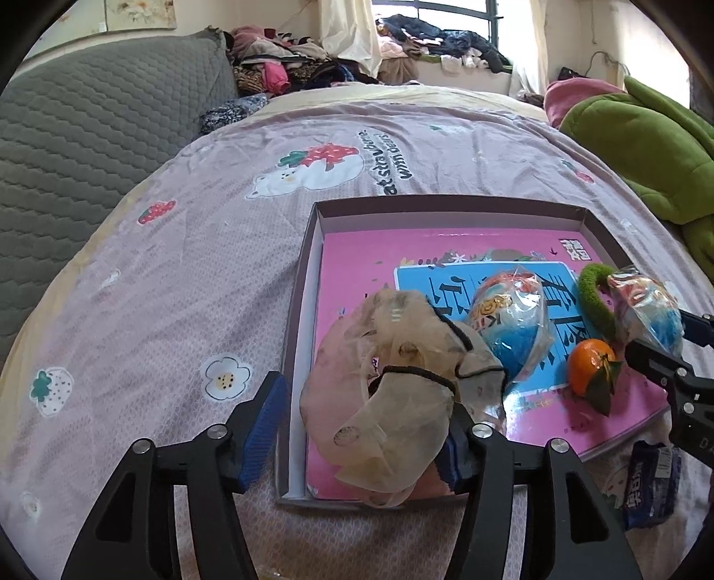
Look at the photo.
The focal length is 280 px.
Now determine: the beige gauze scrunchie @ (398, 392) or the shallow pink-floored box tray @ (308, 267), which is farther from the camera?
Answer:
The shallow pink-floored box tray.
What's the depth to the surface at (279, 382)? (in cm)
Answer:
10.4 cm.
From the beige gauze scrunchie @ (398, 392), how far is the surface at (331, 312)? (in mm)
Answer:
110 mm.
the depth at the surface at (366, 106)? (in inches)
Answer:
21.3 in.
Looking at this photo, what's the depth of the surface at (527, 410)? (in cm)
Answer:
13.0 cm.
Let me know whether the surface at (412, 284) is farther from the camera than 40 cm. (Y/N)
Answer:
N.
